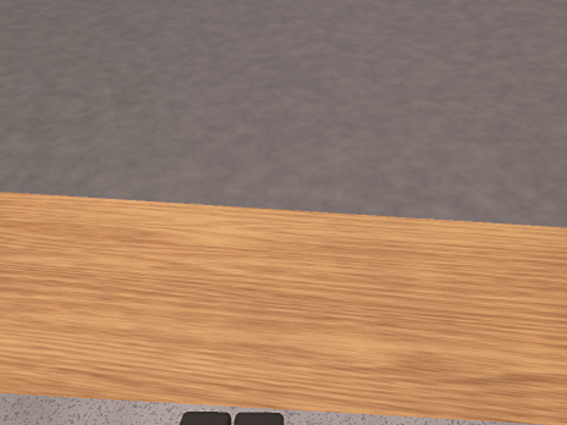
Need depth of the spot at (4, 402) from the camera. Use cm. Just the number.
23.4
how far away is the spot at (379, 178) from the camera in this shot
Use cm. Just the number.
146.8
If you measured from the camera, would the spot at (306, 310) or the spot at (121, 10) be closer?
spot at (306, 310)
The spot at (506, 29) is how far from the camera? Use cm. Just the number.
222.5
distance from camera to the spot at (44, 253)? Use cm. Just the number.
31.3
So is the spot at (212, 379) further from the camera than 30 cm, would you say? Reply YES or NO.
NO
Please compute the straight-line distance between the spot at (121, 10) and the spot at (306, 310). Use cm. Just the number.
272.0
